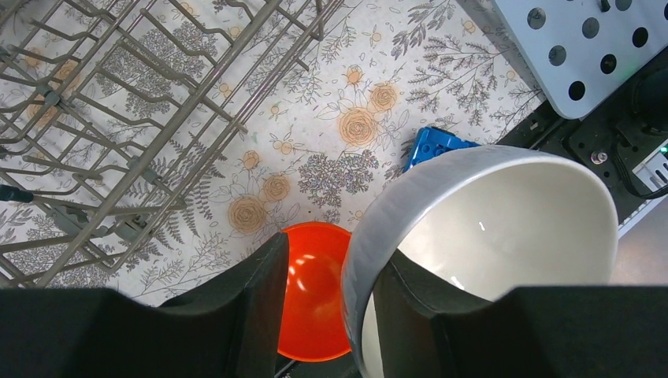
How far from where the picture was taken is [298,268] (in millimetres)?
301

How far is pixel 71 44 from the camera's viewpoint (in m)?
0.351

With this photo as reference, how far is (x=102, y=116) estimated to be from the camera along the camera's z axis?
1.153ft

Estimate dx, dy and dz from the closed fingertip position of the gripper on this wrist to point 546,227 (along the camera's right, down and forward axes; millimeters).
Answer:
(103, -2, 11)

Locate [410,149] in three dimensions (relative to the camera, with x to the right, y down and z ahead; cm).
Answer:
(7.9, -4.6, 35.6)

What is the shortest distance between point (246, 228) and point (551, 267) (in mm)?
274

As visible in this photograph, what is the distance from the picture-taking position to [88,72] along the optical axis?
35.2 cm

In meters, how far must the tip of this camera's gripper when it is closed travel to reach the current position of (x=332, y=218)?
0.206

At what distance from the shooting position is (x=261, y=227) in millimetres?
353

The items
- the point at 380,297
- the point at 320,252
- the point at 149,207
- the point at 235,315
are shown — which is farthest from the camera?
the point at 149,207

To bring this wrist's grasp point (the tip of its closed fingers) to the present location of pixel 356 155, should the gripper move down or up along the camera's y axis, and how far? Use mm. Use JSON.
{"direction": "up", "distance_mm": 58}

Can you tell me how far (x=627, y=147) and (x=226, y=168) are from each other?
420 mm

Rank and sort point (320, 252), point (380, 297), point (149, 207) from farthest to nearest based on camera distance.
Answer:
1. point (149, 207)
2. point (320, 252)
3. point (380, 297)

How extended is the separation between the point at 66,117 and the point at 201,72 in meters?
0.148

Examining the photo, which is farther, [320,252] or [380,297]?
[320,252]

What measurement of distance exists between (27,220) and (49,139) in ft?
0.285

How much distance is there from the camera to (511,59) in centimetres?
35.9

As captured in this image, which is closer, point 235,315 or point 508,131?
point 235,315

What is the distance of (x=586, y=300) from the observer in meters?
0.034

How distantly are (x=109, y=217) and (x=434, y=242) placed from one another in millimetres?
328

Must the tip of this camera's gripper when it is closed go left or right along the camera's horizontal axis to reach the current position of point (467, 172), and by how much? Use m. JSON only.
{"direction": "right", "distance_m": 0.045}

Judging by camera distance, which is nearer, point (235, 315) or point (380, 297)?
point (235, 315)

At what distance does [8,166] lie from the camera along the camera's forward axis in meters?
0.350

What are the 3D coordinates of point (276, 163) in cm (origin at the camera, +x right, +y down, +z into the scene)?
(-6.2, -3.1, 35.4)

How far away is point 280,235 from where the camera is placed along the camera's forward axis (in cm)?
14.3

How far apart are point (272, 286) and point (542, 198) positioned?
12.4 cm

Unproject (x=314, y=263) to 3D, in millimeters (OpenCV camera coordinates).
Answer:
(-19, 63, 304)
